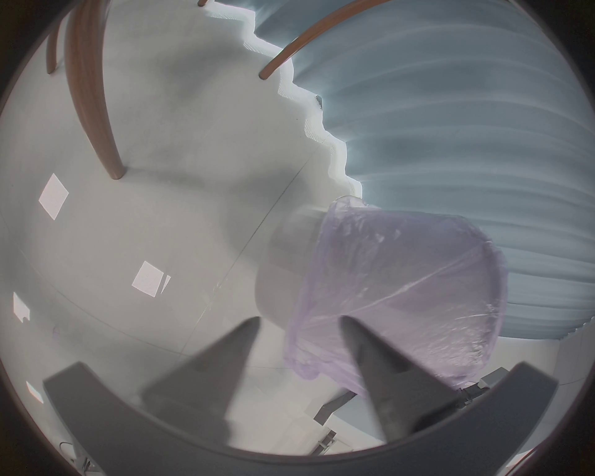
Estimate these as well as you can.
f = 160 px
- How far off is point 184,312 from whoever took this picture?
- 28.9 centimeters
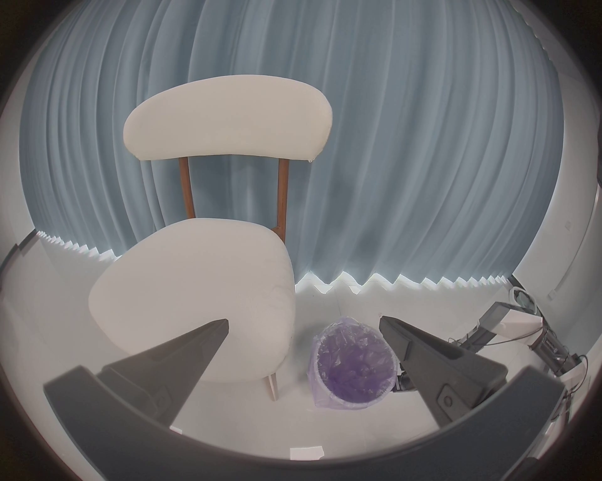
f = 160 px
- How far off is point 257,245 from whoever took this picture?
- 35.2 centimeters
